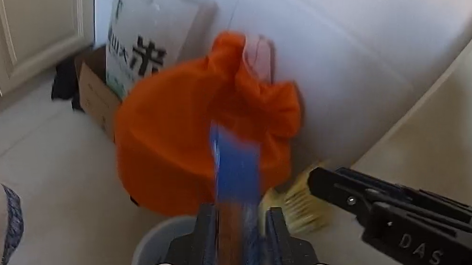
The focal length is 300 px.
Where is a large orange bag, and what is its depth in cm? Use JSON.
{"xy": [164, 119], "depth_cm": 52.2}
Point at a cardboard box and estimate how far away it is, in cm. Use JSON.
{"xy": [98, 100], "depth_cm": 81.0}
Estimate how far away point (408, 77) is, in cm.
44.5
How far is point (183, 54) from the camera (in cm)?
62.5
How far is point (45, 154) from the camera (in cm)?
78.7
